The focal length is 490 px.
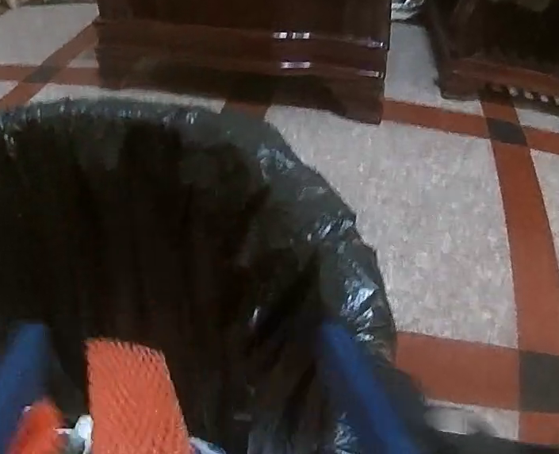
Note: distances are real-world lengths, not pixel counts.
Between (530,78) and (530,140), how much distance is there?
216 mm

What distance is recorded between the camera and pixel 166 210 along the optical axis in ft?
0.990

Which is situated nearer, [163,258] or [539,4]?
[163,258]

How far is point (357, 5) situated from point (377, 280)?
101.3 centimetres

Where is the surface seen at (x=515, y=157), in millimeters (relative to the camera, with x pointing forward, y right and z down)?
(1166, 628, -168)

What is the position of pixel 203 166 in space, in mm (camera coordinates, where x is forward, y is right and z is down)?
(274, -43, -34)

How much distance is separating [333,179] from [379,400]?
100.0cm

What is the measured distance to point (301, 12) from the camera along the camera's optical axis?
109.6 centimetres

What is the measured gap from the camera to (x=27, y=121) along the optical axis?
0.287 metres

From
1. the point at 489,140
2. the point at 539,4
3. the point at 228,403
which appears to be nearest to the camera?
the point at 228,403

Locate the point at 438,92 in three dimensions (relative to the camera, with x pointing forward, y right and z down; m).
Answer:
(1.368, 0.488, -0.387)

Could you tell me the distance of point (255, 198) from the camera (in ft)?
0.820

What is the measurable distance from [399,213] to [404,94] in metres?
0.507

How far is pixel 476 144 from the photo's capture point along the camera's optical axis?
1.194 m

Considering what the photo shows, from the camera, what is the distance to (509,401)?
0.708m

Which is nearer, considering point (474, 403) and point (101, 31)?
point (474, 403)

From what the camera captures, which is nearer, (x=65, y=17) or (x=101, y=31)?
(x=101, y=31)

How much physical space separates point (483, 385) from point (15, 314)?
70.2 cm

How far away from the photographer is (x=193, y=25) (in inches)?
46.07

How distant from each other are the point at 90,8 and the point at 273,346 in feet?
7.024

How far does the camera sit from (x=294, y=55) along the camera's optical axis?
1.164 metres

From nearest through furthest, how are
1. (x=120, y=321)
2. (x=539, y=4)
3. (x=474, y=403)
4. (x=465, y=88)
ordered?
(x=120, y=321) < (x=474, y=403) < (x=465, y=88) < (x=539, y=4)

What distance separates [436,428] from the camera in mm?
80
